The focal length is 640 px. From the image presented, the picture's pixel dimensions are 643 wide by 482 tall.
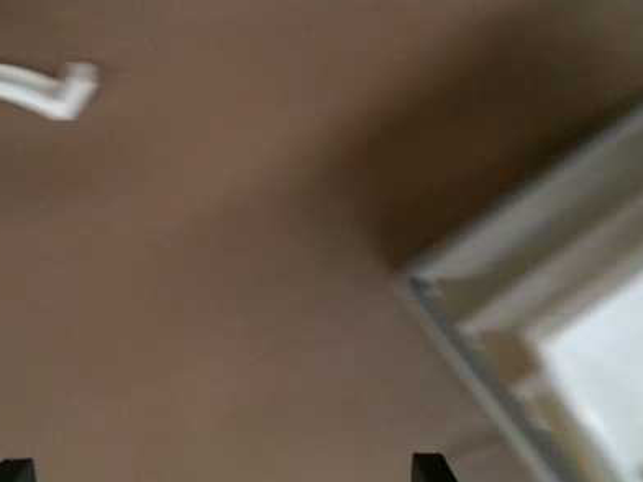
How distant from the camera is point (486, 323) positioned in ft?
1.48

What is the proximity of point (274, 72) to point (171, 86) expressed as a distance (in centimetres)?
6.3

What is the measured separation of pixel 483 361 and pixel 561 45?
0.23 meters

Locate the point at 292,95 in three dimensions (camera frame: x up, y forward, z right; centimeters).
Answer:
(9.0, 39.4, -1.8)

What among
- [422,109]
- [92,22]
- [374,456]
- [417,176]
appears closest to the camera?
[92,22]

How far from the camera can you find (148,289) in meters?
0.43

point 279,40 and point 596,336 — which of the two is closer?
point 596,336

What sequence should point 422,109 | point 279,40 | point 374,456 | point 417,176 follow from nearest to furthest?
point 279,40 → point 422,109 → point 417,176 → point 374,456

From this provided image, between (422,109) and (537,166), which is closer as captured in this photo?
(422,109)

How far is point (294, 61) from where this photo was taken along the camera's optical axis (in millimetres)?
382

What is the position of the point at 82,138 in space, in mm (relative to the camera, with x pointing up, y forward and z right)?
(59, 354, -137)

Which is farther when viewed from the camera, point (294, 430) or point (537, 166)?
point (294, 430)

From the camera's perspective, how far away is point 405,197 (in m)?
0.47

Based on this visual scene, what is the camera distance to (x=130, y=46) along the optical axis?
338 millimetres

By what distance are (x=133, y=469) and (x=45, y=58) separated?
0.35 metres

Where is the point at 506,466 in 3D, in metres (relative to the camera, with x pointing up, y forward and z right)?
(-0.261, 0.758, 0.212)

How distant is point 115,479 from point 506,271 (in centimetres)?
35.7

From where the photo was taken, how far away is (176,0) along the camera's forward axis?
335mm

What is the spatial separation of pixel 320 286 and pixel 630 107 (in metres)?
0.28

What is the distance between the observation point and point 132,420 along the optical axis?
1.600 ft

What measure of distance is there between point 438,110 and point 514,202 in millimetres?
107

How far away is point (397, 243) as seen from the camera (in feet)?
1.63

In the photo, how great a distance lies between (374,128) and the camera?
0.43m
